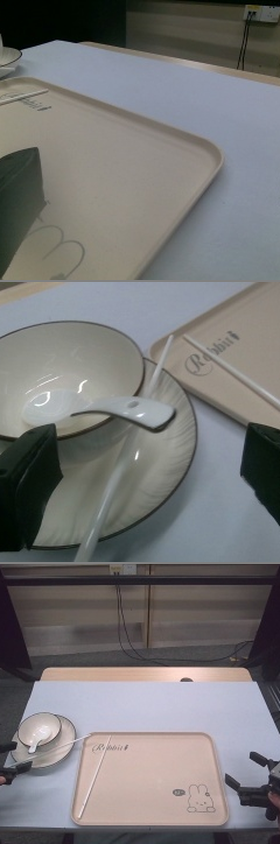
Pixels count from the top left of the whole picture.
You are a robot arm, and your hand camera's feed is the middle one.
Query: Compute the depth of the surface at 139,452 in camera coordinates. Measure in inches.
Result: Approximately 7.7 in.
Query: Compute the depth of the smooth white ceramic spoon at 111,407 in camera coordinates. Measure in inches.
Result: Approximately 5.1 in.
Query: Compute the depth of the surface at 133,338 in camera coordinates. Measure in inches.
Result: Approximately 12.1 in.
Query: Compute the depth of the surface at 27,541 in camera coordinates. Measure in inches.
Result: Approximately 2.7 in.
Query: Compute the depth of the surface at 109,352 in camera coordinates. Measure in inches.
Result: Approximately 7.4 in.
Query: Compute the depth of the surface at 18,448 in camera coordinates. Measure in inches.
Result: Approximately 3.0 in.
